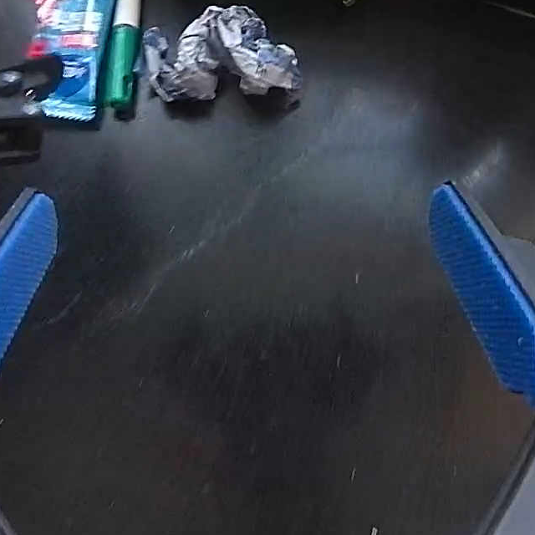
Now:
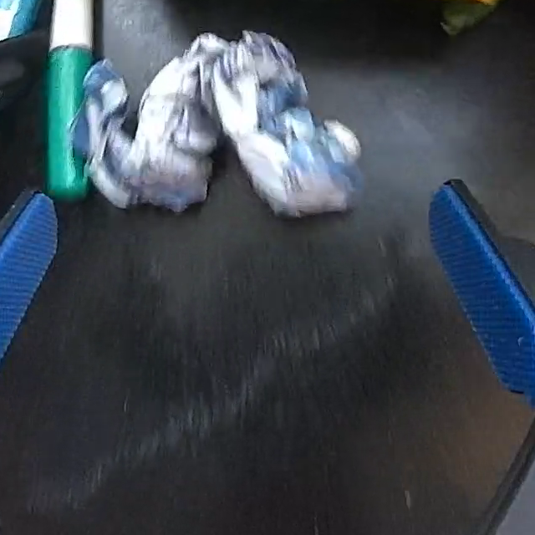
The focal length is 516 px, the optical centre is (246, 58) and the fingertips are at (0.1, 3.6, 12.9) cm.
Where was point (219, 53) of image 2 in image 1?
[220, 12]
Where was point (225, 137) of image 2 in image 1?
[224, 56]
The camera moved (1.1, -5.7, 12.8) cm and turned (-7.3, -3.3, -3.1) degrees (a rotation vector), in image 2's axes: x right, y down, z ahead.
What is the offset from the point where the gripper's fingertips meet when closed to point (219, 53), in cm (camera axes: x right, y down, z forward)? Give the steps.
In image 1: (220, 12)
Lens distortion: small
Corrected for the turn = (220, 12) rotated by (7.3, 3.3, 3.1) degrees = (254, -56)
Parallax in y = -56 - 53 = -109 px
Pixels from centre = -56 - 58 = -114 px
Depth = (focal length * move down - pixels from centre * move ahead) / parallax = (516 * (-5.7) - (-114) * 12.8) / (-109) = (-2941.2 - (-1459.2)) / (-109) = -1482 / (-109) = 13.6 cm
Right of the camera = (x - centre x) * depth / focal length = (219 - 246) * 13.6 / 516 = -0.7 cm
Down from the camera = (y - centre y) * depth / focal length = (53 - 58) * 13.6 / 516 = -0.1 cm
From the fingertips = (right, down, depth) - fingertips = (-0.7, -0.1, 13.6) - (0.1, 3.6, 12.9) = (-0.8, -3.7, 0.7) cm
Is that point where the fingertips would close? no
